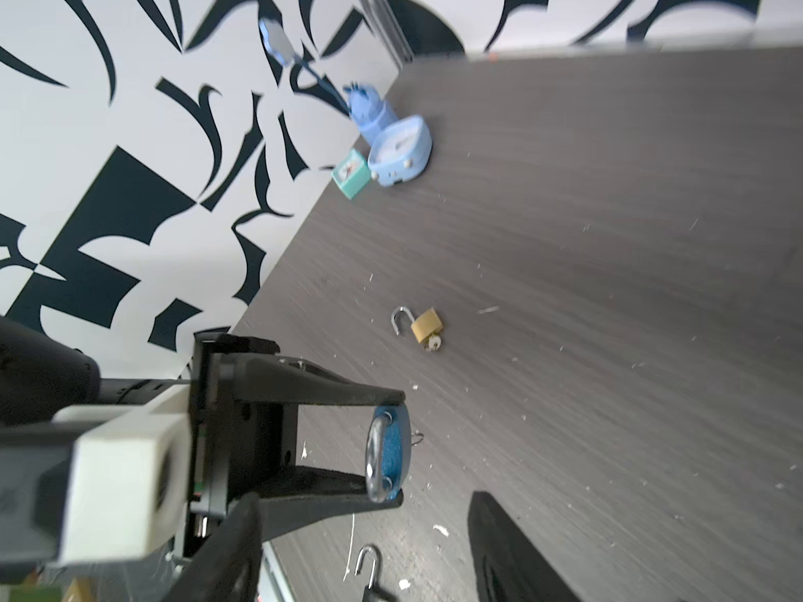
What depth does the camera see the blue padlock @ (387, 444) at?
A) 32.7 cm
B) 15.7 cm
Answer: B) 15.7 cm
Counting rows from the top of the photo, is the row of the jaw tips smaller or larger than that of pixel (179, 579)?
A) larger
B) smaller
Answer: B) smaller
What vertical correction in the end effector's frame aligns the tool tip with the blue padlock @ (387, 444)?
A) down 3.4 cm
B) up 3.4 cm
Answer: A) down 3.4 cm
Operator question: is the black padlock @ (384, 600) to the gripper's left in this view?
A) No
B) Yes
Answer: A) No
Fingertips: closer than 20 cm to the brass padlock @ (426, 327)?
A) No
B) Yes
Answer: A) No
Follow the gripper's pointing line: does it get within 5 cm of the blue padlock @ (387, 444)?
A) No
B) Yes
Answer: B) Yes
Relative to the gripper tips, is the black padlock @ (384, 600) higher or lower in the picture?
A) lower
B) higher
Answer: A) lower
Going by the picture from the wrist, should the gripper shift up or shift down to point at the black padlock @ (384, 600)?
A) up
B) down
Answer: B) down
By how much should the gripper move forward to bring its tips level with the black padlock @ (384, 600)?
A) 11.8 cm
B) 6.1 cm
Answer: A) 11.8 cm
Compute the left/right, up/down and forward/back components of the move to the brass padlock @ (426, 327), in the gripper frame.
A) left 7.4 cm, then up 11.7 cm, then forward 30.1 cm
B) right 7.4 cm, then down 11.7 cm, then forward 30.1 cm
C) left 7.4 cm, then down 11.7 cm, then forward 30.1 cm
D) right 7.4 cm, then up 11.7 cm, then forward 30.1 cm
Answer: B) right 7.4 cm, then down 11.7 cm, then forward 30.1 cm
